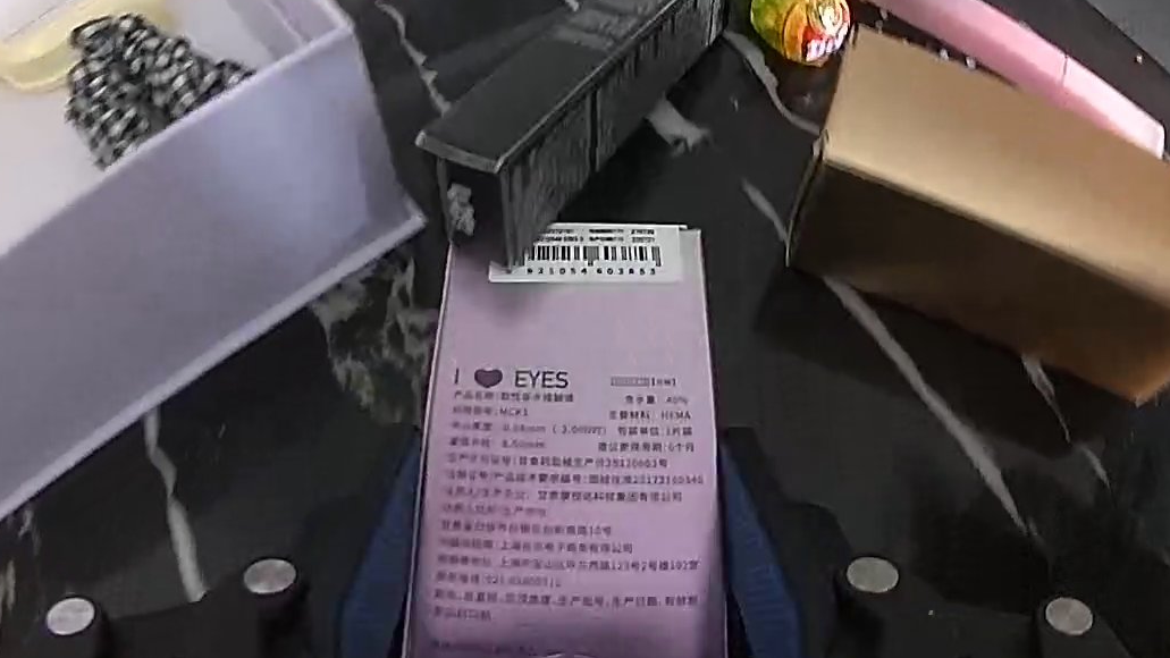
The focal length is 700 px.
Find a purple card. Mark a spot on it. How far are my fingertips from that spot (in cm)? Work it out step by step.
Where the fingertips would meet: pixel (560, 442), depth ≈ 13.1 cm
Purple card: pixel (567, 562), depth ≈ 10.3 cm
Forward = object depth - fingertip depth = 10.3 - 13.1 = -2.8 cm
Right of the fingertips ≈ 0.1 cm
Down from the fingertips ≈ 1.3 cm
Straight-line distance = √(forward² + right² + down²) = √((-2.8)² + 0.1² + 1.3²) = 3.1 cm
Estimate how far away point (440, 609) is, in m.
0.10
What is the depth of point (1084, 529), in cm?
11.1
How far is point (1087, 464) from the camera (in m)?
0.12
